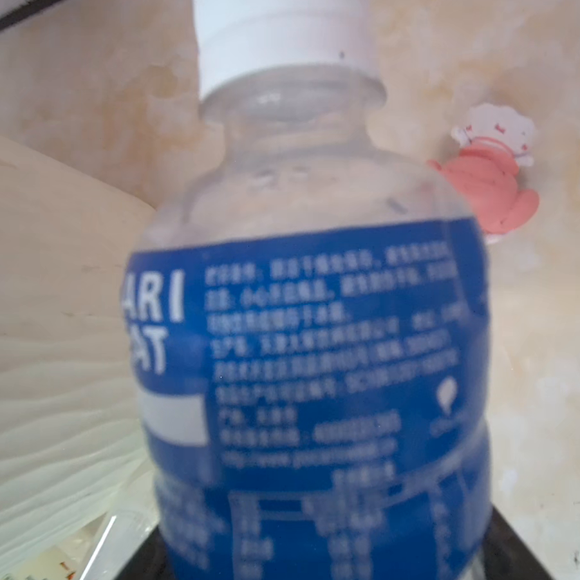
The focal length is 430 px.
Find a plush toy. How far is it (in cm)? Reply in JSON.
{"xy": [492, 135], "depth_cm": 21.2}
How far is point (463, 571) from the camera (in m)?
0.061
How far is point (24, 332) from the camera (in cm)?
16.9
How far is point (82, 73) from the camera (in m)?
0.354
